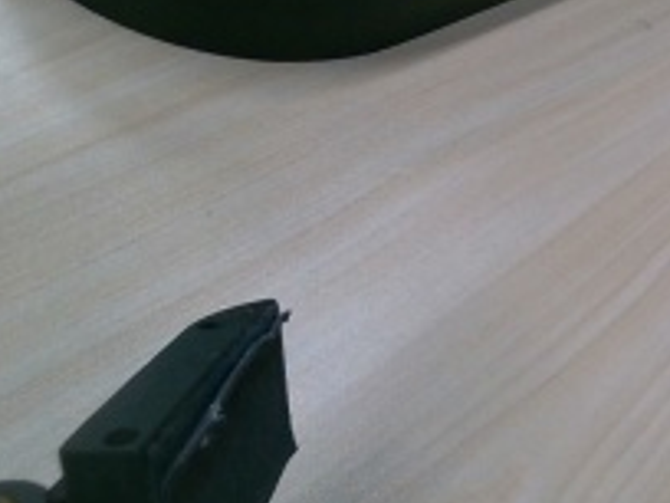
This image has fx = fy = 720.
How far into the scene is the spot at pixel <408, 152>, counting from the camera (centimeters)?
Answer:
About 19.4cm from the camera.
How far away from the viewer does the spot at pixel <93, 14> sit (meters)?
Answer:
The spot at pixel <93, 14> sits about 0.203m away.
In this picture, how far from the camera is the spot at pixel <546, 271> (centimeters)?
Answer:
I'd say 17.9cm.
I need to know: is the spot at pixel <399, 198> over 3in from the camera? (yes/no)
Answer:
Yes
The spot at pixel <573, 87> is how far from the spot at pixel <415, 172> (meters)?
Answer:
Roughly 0.069m in a straight line.
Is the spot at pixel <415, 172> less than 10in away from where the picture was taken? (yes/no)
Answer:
Yes
